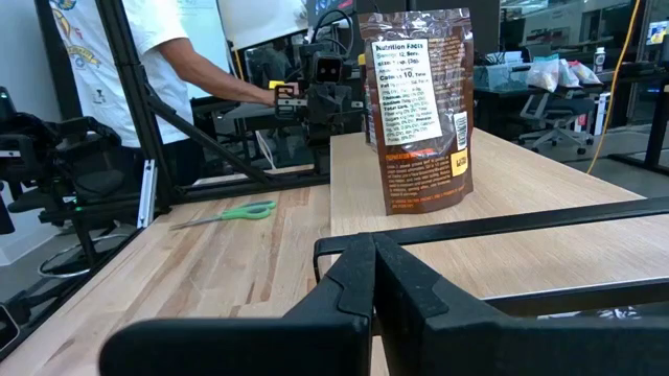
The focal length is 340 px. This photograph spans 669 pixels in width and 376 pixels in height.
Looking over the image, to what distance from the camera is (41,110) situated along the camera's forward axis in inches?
94.54

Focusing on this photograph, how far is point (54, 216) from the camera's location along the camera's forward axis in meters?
0.741

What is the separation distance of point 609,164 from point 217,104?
11.227 feet

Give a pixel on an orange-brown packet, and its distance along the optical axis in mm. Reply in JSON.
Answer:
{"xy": [419, 104], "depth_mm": 221}

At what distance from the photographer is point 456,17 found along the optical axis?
0.223 meters

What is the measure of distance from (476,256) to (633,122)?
460.7 cm

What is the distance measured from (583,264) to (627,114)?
452.5 cm

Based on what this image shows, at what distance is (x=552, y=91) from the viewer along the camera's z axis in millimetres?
2057

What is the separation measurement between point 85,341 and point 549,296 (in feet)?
1.452

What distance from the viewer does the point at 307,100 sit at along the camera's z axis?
1.858 ft

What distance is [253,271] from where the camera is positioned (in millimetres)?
456

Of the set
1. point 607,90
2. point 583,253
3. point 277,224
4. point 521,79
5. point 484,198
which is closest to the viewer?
point 583,253

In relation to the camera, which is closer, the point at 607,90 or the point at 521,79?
the point at 521,79

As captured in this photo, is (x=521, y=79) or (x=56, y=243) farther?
(x=56, y=243)

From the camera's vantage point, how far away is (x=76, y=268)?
1777mm

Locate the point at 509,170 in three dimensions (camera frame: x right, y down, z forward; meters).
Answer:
(0.142, -0.016, 0.284)

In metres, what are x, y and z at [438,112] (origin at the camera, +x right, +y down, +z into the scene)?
(0.066, -0.052, 0.227)

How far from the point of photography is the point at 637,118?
3.532 meters
